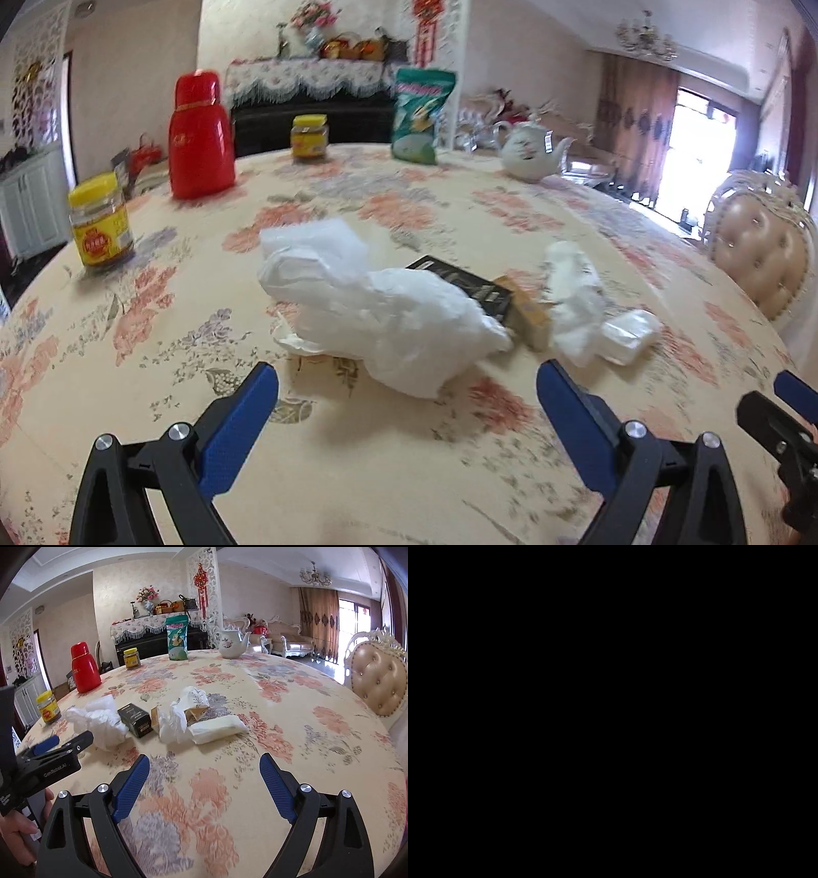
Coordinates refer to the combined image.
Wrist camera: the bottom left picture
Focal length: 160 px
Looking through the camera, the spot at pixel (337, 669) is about 319.0 cm away.
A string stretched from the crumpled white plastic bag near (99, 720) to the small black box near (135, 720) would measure 6.8 cm.
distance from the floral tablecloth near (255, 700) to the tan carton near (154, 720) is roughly 23.8 cm
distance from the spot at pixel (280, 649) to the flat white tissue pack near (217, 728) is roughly 388.8 cm
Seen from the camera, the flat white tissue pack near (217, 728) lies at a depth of 25.3 cm.
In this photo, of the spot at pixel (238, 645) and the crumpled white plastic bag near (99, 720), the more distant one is the spot at pixel (238, 645).
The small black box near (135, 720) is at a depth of 26.6 cm.
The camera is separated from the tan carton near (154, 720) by 27.5 cm.
